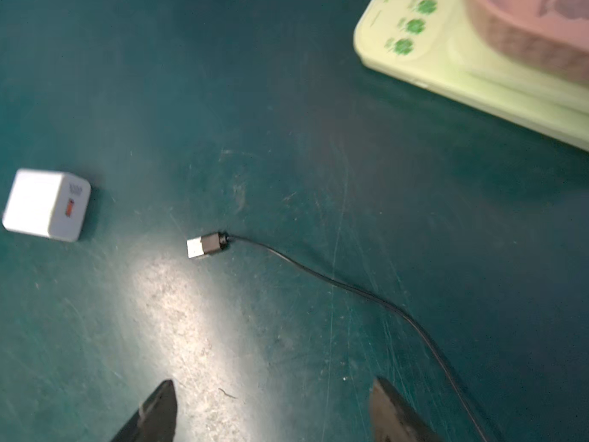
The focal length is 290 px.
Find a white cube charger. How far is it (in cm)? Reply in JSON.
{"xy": [45, 204], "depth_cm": 22.6}
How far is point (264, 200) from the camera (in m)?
0.212
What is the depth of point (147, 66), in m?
0.266
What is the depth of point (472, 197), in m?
0.177
